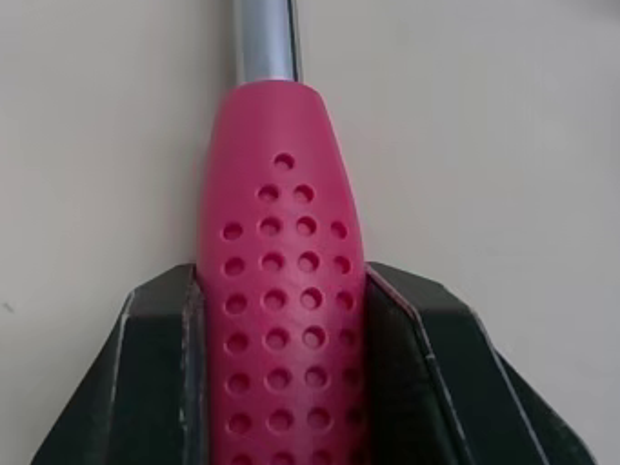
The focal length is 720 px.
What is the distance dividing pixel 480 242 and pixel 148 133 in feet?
0.172

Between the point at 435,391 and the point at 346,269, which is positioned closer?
the point at 435,391

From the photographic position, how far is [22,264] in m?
0.096

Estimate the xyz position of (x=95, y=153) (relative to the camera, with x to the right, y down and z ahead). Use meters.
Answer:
(-0.032, -0.012, 0.103)

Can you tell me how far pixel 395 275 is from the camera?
0.290 feet

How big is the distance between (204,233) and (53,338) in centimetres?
2.6

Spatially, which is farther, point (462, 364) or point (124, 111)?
point (124, 111)

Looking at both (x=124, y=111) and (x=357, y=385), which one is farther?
(x=124, y=111)

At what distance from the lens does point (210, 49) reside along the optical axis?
11.2cm

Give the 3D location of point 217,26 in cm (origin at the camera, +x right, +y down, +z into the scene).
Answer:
(-1.5, -3.3, 11.3)

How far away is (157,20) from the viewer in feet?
0.367

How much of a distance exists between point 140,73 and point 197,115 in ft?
0.036

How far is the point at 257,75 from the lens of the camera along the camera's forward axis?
0.333 feet

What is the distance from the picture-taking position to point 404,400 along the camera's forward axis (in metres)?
0.071

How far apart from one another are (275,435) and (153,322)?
2.0 centimetres

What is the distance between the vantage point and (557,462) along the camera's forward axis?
62 mm

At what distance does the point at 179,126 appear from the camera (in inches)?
4.21

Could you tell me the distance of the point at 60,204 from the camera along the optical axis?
100 mm

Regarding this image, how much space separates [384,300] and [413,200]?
0.034 m

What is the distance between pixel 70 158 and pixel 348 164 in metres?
0.042

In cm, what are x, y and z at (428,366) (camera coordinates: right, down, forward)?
(1.1, 1.2, 6.7)
